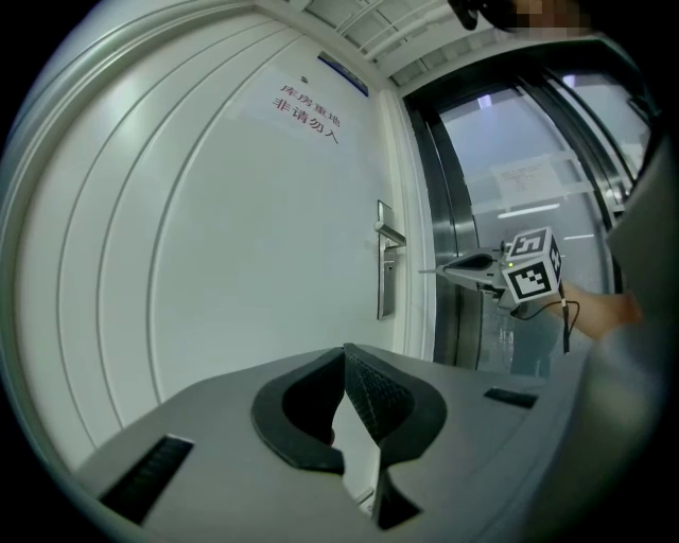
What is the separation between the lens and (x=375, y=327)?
1.272 feet

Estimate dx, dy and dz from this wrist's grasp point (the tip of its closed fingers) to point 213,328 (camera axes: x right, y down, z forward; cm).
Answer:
(-18.0, 2.6, 6.2)

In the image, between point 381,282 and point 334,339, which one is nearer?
point 334,339

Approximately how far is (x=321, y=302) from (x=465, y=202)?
36.28 inches

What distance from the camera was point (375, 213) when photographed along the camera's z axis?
0.43 m

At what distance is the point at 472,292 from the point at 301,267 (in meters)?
0.78

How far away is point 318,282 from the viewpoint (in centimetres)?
29.2

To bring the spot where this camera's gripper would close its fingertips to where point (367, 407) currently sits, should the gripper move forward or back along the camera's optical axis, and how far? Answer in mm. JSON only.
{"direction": "back", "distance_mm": 32}

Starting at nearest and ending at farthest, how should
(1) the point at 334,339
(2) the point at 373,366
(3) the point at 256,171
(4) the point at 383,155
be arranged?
(2) the point at 373,366
(3) the point at 256,171
(1) the point at 334,339
(4) the point at 383,155

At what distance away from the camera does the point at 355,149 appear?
1.352 feet

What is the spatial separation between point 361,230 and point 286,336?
0.940ft

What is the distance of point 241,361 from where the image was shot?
7.43 inches

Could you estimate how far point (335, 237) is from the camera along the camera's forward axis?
33.0 cm

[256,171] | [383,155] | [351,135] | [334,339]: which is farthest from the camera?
[383,155]

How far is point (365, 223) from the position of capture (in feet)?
1.32

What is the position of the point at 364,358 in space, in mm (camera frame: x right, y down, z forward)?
(13, 53, 86)

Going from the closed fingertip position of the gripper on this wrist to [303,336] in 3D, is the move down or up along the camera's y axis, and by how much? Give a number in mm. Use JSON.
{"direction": "down", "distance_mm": 64}

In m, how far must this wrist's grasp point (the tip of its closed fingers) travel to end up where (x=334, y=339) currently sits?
0.21

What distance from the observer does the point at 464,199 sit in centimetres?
71.0

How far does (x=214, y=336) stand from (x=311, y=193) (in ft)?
0.96

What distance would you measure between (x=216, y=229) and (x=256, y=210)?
0.220 ft

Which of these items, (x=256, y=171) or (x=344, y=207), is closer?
(x=256, y=171)

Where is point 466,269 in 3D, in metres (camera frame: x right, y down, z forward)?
(0.224, 0.002, 0.248)

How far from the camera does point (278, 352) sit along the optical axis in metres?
0.23

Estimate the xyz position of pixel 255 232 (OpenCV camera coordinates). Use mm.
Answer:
(-134, -56, 223)

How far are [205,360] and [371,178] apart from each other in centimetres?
56.2
